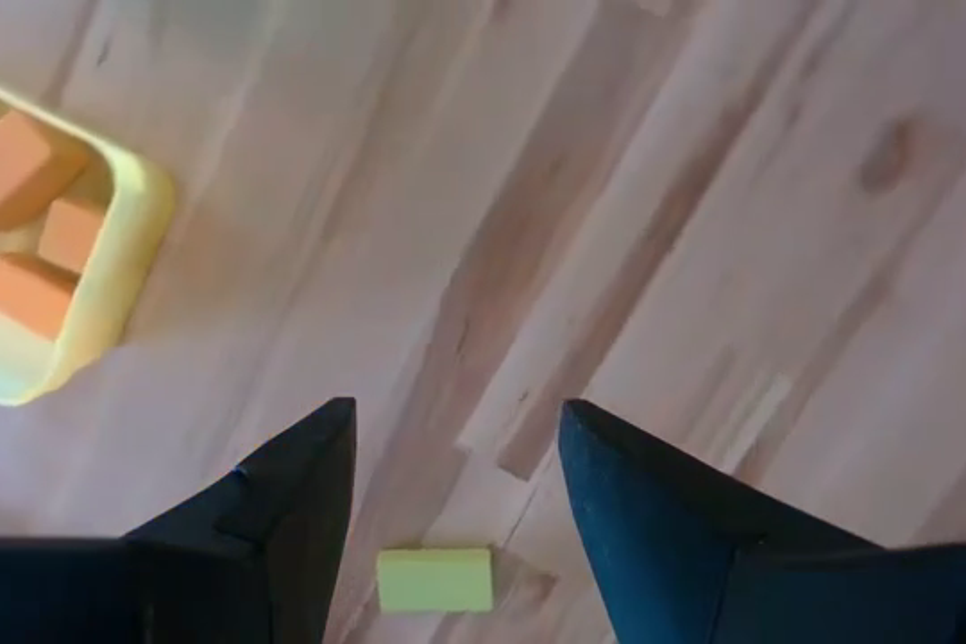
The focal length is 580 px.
Operator: Which of the orange block @ (0,185) or the light green block @ (433,580) does not have the other one to its right, from the camera's view? Return JSON.
Robot: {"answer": "the light green block"}
Operator: In image pixels, stepping by dx = x of the orange block @ (0,185) minus x of the light green block @ (433,580) moves you which way, right or left? Return JSON.
Robot: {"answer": "left"}
Operator: Would the light green block @ (433,580) have a bigger row number than the orange block @ (0,185) in an image array where row 0 is the top? Return JSON.
Robot: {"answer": "yes"}
